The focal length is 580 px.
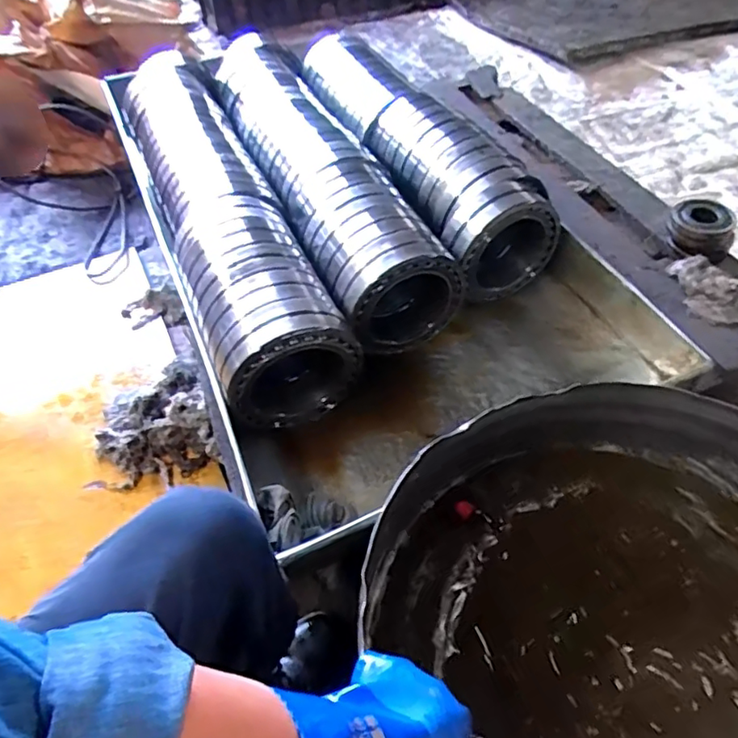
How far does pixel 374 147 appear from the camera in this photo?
3.945 ft

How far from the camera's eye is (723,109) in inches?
69.52

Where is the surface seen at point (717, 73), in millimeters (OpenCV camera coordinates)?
(1167, -991, 1929)

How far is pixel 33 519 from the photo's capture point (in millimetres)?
956

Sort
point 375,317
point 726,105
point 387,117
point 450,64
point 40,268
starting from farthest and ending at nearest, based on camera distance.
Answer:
1. point 450,64
2. point 726,105
3. point 40,268
4. point 387,117
5. point 375,317

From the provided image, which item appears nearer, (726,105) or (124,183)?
(124,183)

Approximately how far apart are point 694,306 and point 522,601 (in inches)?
27.62

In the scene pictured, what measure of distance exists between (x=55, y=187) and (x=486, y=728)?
1786mm

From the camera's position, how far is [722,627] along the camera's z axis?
1.907ft

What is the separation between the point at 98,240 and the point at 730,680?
1.504m

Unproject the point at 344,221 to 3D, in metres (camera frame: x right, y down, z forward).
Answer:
(-0.040, -0.237, 0.926)

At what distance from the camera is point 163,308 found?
1.225 meters

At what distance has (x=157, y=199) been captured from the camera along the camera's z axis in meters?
1.134

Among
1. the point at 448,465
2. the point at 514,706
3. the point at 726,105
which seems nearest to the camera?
the point at 514,706

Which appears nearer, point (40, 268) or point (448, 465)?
point (448, 465)

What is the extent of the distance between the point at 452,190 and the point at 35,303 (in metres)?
0.961

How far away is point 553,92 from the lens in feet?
6.239

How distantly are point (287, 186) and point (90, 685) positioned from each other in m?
0.940

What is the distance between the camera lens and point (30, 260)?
4.770ft

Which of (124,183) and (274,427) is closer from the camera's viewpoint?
(274,427)

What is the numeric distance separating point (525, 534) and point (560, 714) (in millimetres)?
175

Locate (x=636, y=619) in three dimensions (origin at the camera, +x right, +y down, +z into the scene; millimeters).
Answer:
(274, 256, 589)

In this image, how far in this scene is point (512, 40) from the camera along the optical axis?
6.854ft
